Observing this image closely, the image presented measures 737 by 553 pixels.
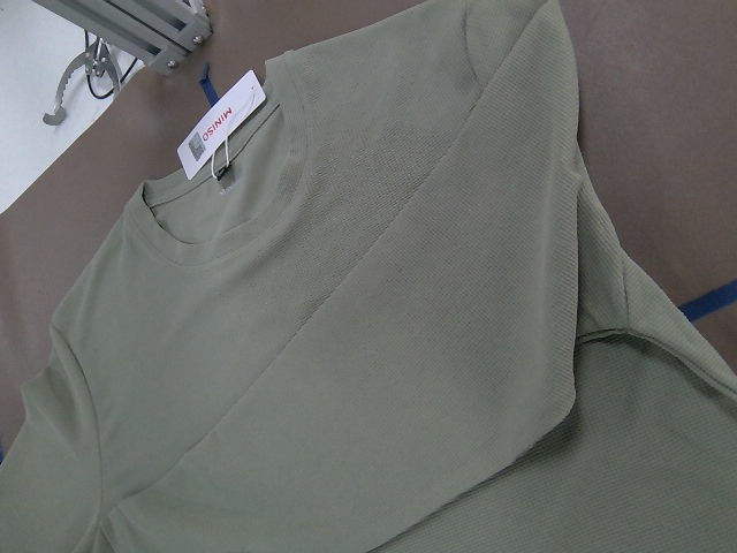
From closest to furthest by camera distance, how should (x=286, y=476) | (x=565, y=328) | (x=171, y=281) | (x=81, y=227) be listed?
(x=565, y=328) → (x=286, y=476) → (x=171, y=281) → (x=81, y=227)

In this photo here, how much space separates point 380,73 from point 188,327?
0.254 meters

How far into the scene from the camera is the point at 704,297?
0.278 m

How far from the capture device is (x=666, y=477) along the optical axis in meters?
0.275

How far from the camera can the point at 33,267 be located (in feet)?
1.810

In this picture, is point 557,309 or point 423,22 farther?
point 423,22

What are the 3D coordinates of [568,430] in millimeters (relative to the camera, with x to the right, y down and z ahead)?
(111, 87, 299)

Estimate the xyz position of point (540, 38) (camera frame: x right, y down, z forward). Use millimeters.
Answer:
(102, -141, 318)

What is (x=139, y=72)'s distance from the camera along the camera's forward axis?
499 mm

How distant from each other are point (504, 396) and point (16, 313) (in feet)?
1.685

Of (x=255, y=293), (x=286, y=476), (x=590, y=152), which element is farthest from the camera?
(x=255, y=293)

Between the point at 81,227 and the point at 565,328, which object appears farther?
the point at 81,227

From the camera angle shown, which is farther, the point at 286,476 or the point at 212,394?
the point at 212,394

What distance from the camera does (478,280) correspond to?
1.088 feet

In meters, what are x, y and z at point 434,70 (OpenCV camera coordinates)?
(0.044, -0.139, 0.364)

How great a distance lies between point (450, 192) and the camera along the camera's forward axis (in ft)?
1.139

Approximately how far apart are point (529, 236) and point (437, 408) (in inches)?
4.74

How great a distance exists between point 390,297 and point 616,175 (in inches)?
6.14

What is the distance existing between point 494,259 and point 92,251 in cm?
38.9

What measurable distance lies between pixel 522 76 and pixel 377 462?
0.262m

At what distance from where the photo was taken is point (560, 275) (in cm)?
29.1

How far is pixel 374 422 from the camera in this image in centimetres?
35.4

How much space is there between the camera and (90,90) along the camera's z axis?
70.7 cm
